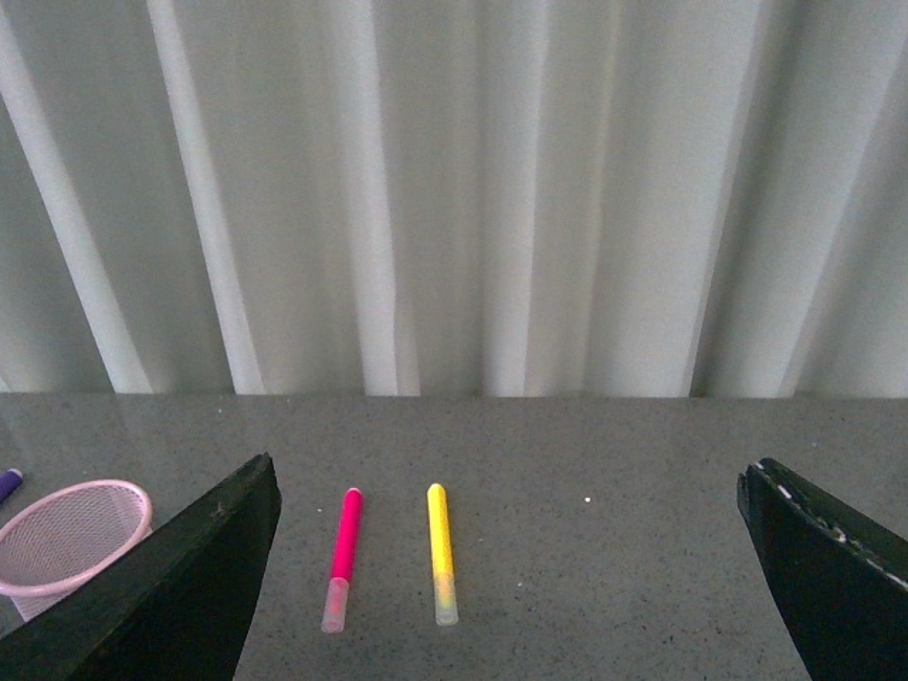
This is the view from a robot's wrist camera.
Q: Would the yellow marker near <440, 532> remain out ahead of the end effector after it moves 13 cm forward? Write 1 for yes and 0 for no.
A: 1
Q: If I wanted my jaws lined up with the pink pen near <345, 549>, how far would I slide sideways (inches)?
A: Left by 3.8 in
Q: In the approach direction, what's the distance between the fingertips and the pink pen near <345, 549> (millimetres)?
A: ~232 mm
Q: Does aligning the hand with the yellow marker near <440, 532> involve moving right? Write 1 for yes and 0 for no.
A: 0
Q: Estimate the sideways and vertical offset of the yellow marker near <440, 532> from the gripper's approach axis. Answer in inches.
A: Left by 0.8 in, down by 11.6 in
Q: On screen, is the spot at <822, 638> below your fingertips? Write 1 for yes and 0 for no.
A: 1
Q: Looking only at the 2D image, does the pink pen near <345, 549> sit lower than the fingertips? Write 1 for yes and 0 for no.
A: 1
